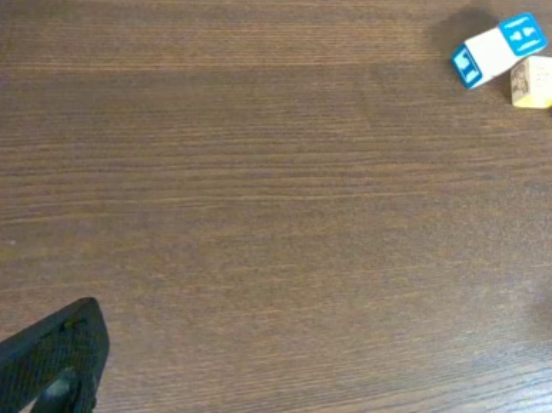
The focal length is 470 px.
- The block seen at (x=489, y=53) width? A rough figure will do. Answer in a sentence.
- Edge to edge, the block seen at (x=489, y=53) spans 3 cm.
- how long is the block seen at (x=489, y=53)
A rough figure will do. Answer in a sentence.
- Measured end to end, the block seen at (x=489, y=53) is approximately 7 cm.
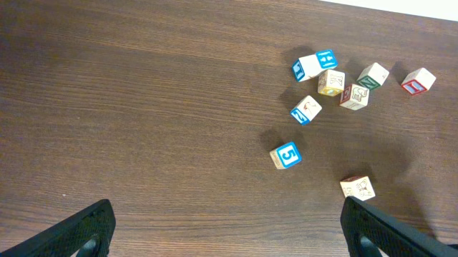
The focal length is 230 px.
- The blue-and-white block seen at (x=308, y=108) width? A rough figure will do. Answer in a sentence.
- Edge to edge, the blue-and-white block seen at (x=308, y=108) spans 4 cm.
